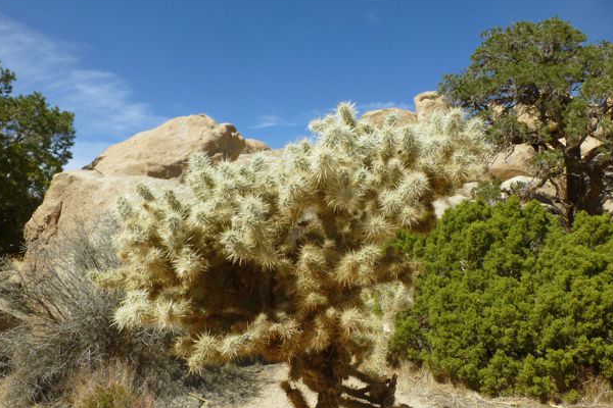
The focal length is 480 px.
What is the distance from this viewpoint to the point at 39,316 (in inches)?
254

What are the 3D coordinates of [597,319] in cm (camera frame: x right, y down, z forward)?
(315, 126, 524)

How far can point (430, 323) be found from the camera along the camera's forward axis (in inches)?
252

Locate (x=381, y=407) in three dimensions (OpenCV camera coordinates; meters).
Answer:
(0.55, 1.48, 3.52)

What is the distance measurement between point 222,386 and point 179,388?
0.61 meters

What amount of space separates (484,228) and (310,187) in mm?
4445

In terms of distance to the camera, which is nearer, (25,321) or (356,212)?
(356,212)

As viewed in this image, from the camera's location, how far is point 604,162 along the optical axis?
13039 millimetres

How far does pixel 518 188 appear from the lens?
1331cm

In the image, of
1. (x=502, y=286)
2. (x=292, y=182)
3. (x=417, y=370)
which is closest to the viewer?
(x=292, y=182)

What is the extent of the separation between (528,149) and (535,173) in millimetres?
3945

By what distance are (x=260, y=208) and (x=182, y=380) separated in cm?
481

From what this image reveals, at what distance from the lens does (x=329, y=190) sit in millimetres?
2401

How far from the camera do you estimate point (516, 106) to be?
14.8 m

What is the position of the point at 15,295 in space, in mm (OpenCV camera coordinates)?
(-4111, 1293, 6815)

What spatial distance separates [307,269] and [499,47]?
50.2 feet

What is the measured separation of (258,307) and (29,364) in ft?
15.1

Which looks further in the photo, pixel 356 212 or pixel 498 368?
pixel 498 368

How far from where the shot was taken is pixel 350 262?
94.8 inches

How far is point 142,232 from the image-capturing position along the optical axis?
260 centimetres

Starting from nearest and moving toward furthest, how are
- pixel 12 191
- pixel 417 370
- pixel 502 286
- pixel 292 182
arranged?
pixel 292 182 → pixel 502 286 → pixel 417 370 → pixel 12 191

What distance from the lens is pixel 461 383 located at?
243 inches

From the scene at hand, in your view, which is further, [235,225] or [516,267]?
[516,267]
